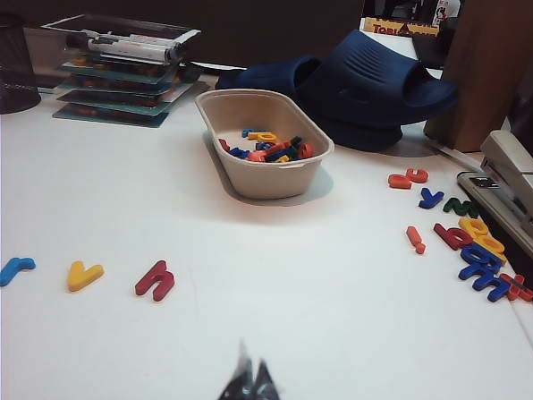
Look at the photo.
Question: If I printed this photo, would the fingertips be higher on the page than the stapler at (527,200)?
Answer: no

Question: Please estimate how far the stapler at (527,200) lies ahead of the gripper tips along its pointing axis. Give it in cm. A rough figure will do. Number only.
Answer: 26

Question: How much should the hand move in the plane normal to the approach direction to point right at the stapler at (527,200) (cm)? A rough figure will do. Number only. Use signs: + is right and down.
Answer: [21, 10]

